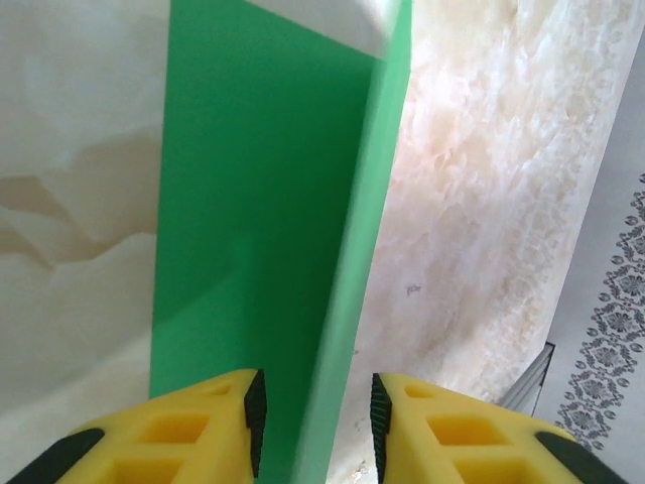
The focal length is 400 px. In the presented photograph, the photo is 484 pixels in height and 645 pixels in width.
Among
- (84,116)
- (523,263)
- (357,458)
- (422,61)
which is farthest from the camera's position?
(523,263)

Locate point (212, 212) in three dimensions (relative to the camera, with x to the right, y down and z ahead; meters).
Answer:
(-0.029, -0.009, 0.110)

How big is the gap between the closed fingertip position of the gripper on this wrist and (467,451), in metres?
0.041

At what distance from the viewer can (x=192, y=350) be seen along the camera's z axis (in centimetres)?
11.9

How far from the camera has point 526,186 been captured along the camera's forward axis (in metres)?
0.305

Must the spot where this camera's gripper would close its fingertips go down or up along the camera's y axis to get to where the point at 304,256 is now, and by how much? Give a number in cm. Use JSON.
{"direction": "up", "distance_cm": 3.0}

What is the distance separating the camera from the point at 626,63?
0.440 metres

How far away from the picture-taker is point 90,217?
3.46 inches

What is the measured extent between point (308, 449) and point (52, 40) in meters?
0.179

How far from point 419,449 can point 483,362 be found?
13.24 inches

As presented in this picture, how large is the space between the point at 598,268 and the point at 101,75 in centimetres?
68.1

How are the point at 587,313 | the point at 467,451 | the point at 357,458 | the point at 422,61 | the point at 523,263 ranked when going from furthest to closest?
the point at 587,313 → the point at 523,263 → the point at 357,458 → the point at 422,61 → the point at 467,451

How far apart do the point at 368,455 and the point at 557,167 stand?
0.976 ft

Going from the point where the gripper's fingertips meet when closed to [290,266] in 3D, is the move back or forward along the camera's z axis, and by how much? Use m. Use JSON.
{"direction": "forward", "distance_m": 0.046}

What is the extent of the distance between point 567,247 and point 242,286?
1.654 feet

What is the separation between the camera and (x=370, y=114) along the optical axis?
0.482ft

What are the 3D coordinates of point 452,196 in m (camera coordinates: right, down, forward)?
(0.074, -0.027, 0.216)

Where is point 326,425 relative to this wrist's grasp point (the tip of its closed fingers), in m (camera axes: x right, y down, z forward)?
(0.004, 0.051, 0.094)

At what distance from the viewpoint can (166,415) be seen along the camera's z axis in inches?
2.81

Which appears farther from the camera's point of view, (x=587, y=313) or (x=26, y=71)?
(x=587, y=313)

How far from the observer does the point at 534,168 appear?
30.8 cm

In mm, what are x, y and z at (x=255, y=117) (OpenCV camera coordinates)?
(-17, -36, 112)

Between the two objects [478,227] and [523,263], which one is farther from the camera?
[523,263]

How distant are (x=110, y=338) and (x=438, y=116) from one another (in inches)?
6.32

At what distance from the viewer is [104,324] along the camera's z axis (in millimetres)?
97

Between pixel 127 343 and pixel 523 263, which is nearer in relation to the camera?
pixel 127 343

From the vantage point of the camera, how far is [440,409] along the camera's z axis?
0.071 m
